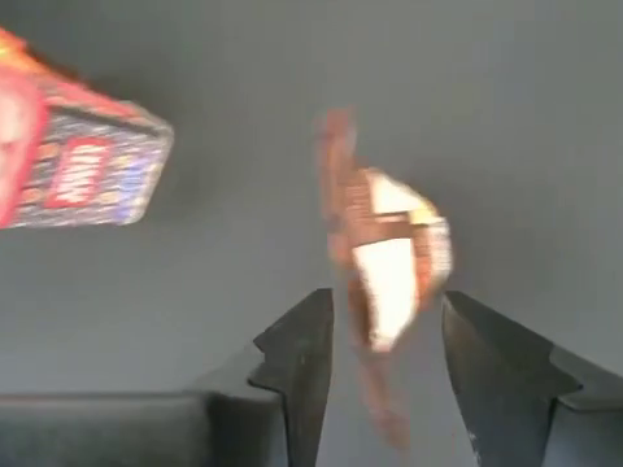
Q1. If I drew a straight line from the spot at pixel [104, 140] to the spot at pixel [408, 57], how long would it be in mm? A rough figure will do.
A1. 153 mm

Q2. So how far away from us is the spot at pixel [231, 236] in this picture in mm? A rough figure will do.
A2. 241 mm

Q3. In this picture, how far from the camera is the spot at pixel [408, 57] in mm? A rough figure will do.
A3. 199 mm

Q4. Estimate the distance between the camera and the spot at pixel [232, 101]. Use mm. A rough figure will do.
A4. 236 mm

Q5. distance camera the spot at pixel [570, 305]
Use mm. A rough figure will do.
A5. 177 mm

